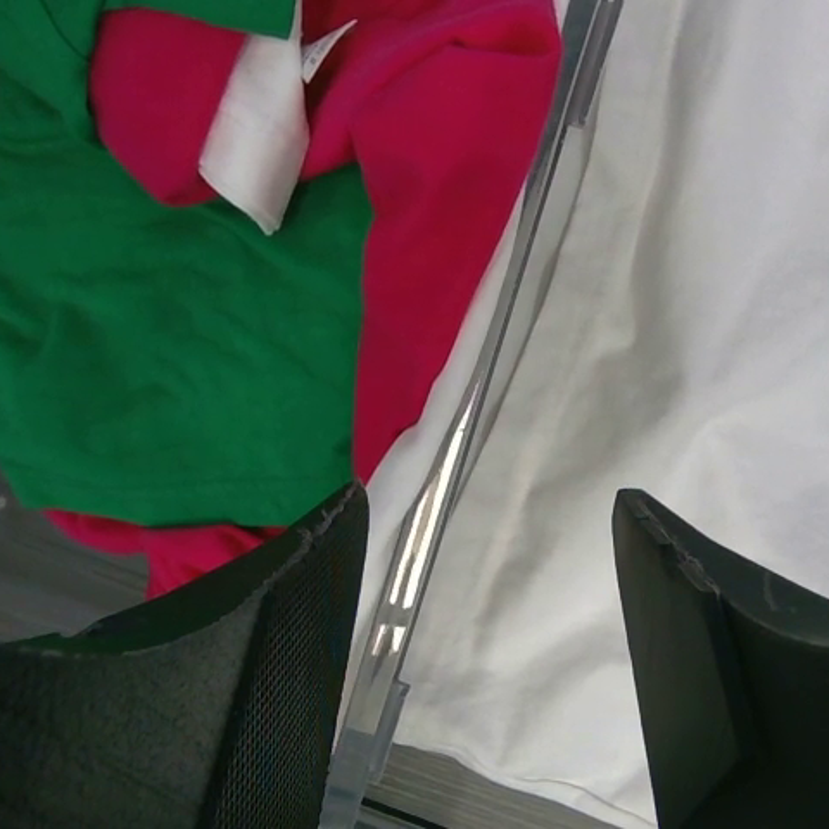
Give me the fingertip distance to the white cloth near (810, 171). Use centimeters.
Answer: The gap is 20.6 cm.
How far forward is the dark green cloth near (158, 361), measured from the fingertips along where the gripper points? Use centimeters.
Answer: 11.4 cm forward.
The dark green cloth near (158, 361): left or right of the hand?
Answer: Left, that's it.
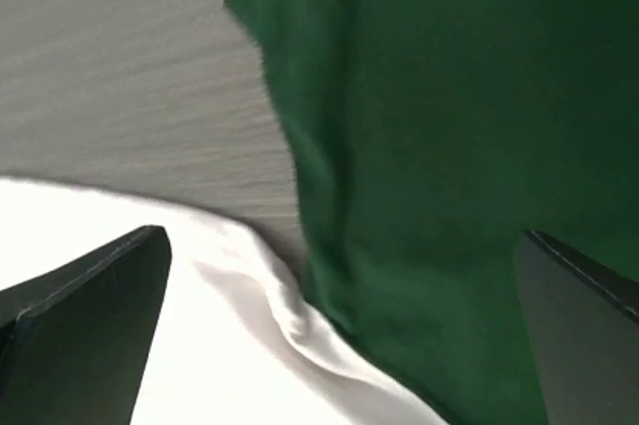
Give me the fingertip distance to the dark green cloth near (554, 17). Use centimeters.
Answer: The gap is 9.8 cm.
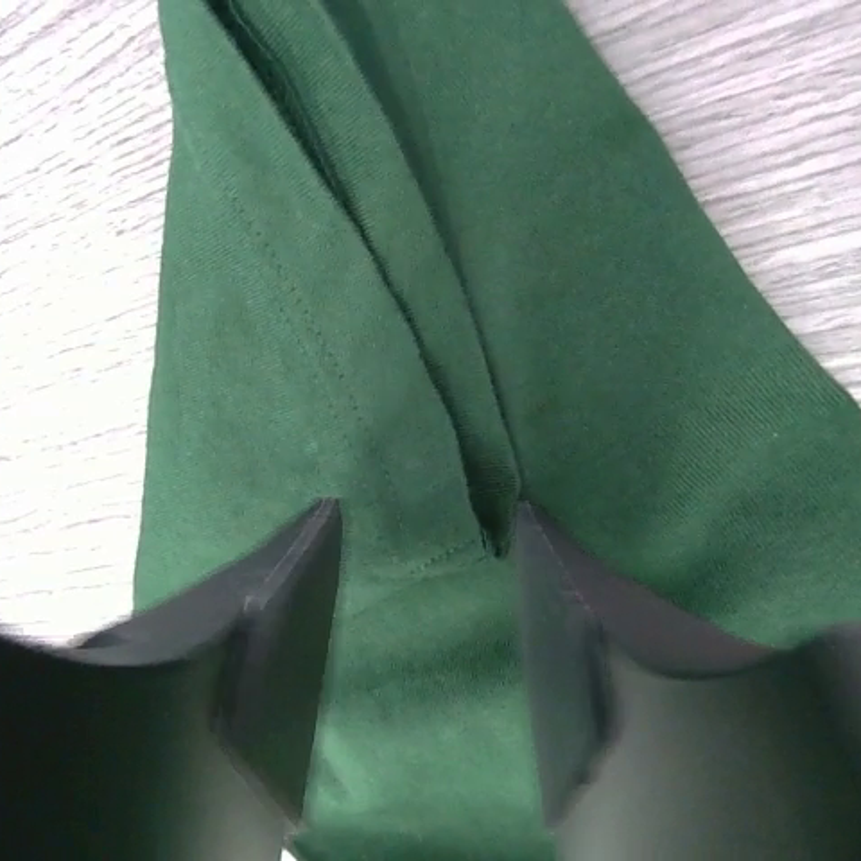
Give me the fingertip distance to the dark green cloth near (454, 296). Use centimeters.
Answer: The gap is 4.6 cm.
